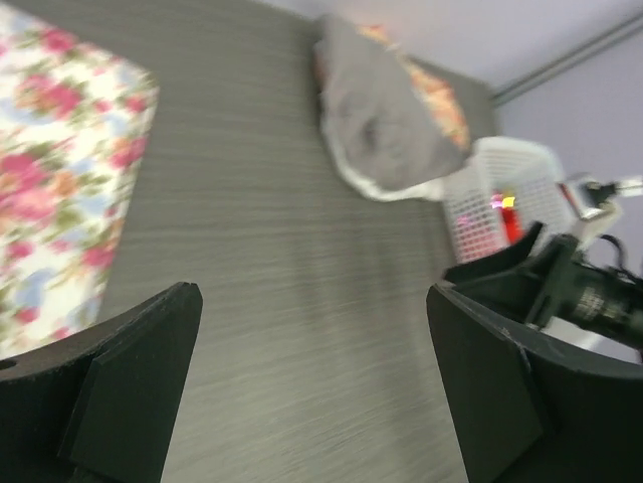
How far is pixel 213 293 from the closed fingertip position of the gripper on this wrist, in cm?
27.7

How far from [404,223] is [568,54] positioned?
0.53 m

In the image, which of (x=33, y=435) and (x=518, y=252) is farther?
(x=518, y=252)

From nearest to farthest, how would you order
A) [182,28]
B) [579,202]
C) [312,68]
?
[579,202] < [182,28] < [312,68]

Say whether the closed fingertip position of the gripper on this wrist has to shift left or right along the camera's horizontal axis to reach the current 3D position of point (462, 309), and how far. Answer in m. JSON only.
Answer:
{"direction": "right", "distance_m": 0.044}

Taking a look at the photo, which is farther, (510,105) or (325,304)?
(510,105)

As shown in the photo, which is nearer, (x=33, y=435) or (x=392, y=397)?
(x=33, y=435)

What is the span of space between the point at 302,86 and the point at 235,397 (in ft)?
1.32

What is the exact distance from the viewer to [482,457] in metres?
0.10

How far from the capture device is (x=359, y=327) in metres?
0.50

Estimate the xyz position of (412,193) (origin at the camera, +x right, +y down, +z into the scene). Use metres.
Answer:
(0.136, -0.076, 0.597)

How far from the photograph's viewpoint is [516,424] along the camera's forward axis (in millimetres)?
83

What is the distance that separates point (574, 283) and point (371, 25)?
48.5 cm

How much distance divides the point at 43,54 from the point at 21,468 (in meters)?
0.41

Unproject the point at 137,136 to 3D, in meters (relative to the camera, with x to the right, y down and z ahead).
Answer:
(-0.183, -0.106, 0.387)

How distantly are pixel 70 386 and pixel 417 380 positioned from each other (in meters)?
0.52

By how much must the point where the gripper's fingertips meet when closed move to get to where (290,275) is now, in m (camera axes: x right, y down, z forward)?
(-0.033, 0.018, 0.311)

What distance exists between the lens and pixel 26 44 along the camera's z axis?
34.7 cm

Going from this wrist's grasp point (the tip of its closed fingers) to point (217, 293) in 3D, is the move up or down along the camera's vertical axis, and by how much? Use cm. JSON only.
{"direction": "down", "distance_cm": 3.3}

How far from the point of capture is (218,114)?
45.2 cm

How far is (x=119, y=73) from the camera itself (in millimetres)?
388

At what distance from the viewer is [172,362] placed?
0.392 feet

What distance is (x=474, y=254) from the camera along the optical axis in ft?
2.01

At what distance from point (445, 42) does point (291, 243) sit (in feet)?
1.62

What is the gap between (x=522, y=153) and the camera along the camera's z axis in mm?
687

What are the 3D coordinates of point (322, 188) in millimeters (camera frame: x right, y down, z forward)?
(-1, -72, 517)

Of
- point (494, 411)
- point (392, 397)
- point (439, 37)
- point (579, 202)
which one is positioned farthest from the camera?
point (439, 37)
